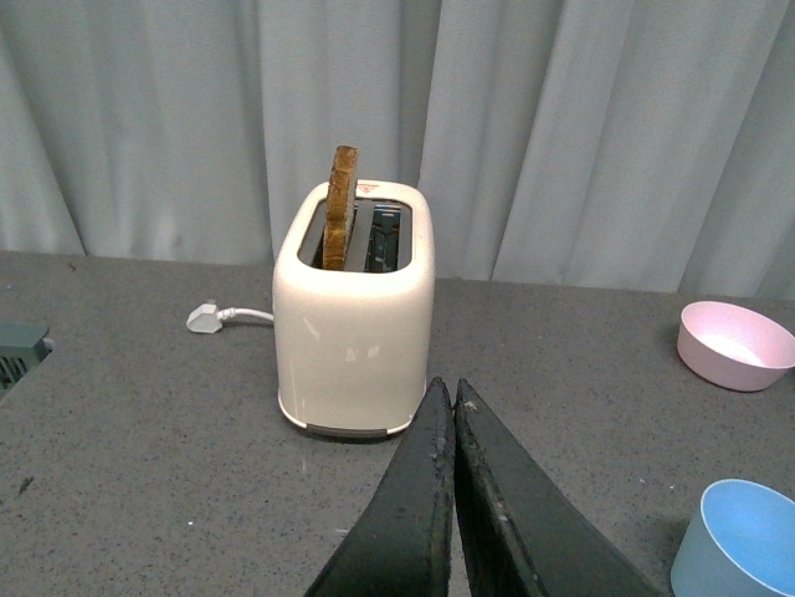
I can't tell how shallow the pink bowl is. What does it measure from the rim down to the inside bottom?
0.04 m
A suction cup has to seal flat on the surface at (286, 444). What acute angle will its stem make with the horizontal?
90°
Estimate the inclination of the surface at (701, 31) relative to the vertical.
2°
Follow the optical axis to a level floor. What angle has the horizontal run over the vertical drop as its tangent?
57°
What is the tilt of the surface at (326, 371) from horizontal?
88°
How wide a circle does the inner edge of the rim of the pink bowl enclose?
0.12 m
